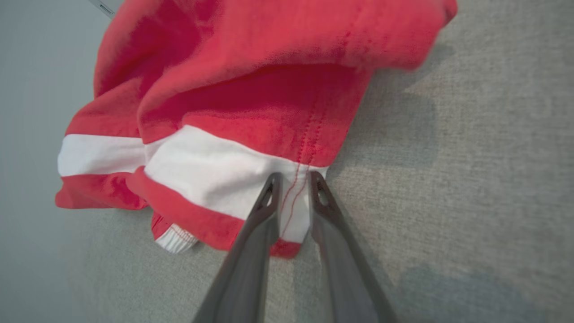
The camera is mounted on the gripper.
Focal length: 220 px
### How far does point 467,44 lie from the point of view of this shot? (Unit: cm) Roughly is fine.
Approx. 11 cm

### How far does point 403,243 lie from the point of view of this shot? (Unit: cm) Roughly is fine.
Approx. 9 cm

### How far does point 255,172 lie from the point of view of this shot? (Unit: cm) Roughly is fine.
Approx. 10 cm

### How far does point 160,286 lie from the point of view of this shot? (Unit: cm) Roughly is fine.
Approx. 16 cm

### How far does point 434,250 lie from the point of view of this shot? (Unit: cm) Roughly is fine.
Approx. 9 cm

### How far does point 393,126 lie from the point of view of this shot? (Unit: cm) Roughly is fine.
Approx. 11 cm

